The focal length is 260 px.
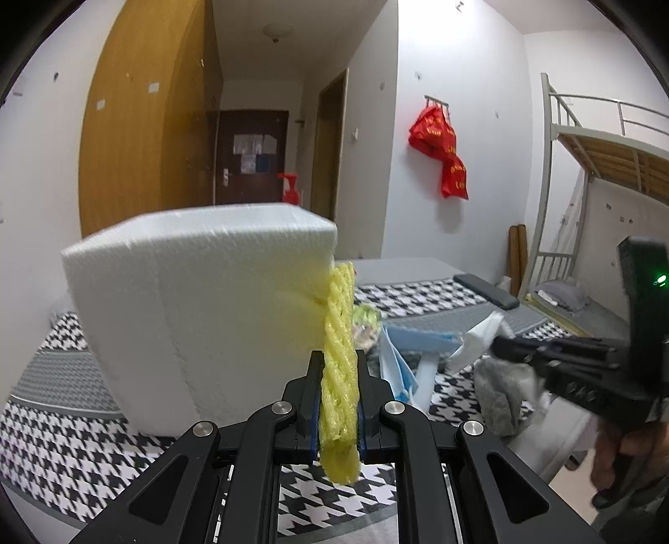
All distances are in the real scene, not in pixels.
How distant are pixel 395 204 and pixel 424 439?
4.891 feet

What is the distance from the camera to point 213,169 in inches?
120.37

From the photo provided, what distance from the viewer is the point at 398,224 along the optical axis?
147.4cm

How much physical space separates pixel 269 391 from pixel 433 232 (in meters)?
1.63

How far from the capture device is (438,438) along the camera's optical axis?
0.07 metres

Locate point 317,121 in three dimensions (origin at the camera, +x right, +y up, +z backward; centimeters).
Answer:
(-20.5, 186.9, -238.9)

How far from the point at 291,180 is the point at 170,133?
1.31 m

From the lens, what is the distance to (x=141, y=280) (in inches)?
4.24

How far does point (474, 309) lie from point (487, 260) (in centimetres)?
179.9

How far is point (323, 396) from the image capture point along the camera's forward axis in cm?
7.9

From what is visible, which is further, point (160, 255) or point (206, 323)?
point (206, 323)

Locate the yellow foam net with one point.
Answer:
[340,368]

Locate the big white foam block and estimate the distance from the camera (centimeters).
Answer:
[201, 318], 13.1 centimeters

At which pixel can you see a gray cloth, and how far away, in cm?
(501,393), 20.8 cm

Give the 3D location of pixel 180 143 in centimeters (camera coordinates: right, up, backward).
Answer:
(-103.4, 97.7, -126.0)

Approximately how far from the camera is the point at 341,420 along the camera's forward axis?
7.3 cm

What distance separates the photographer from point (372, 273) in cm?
55.3

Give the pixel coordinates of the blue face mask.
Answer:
(402, 356)

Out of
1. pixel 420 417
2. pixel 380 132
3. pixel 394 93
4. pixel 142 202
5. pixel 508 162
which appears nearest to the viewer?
pixel 420 417

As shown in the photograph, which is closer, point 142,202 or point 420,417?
point 420,417

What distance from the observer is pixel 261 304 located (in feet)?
0.47
